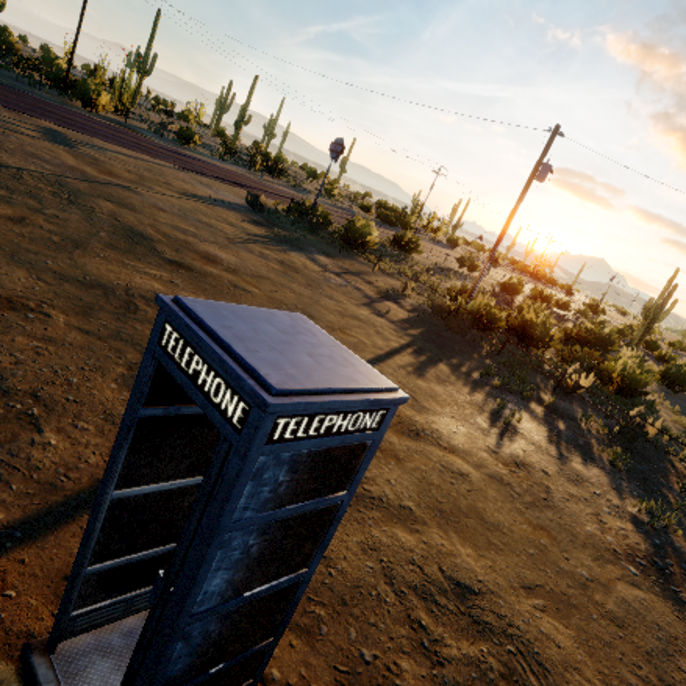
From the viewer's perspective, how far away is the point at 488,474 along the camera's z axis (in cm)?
890

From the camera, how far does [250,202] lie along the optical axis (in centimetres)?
2412

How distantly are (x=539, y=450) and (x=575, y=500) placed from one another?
176 centimetres

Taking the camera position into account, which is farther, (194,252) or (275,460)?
(194,252)

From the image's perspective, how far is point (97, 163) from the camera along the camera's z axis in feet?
61.6

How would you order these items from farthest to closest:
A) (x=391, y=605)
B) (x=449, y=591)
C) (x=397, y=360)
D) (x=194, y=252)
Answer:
1. (x=194, y=252)
2. (x=397, y=360)
3. (x=449, y=591)
4. (x=391, y=605)

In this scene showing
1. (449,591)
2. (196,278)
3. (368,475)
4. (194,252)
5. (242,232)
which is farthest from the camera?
(242,232)

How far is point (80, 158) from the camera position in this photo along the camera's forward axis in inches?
719

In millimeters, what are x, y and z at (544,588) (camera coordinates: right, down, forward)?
(2691, 3263, 6397)

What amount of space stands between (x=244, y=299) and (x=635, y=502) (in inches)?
393

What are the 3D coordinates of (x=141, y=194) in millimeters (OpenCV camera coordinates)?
(-6501, -4822, 16941)

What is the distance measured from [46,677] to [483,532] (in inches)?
218

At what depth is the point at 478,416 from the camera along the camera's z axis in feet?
37.2

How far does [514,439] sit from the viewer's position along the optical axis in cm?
1099

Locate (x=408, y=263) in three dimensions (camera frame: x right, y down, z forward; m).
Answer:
(4.34, -5.12, 32.17)

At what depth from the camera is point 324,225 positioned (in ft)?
90.6

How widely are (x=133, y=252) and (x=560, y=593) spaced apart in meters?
10.8

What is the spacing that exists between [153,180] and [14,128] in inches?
177

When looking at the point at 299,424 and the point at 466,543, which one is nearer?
the point at 299,424

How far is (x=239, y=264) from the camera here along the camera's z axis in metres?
14.4

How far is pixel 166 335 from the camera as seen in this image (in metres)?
2.63

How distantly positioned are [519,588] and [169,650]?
16.6 feet

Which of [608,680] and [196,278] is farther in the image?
[196,278]
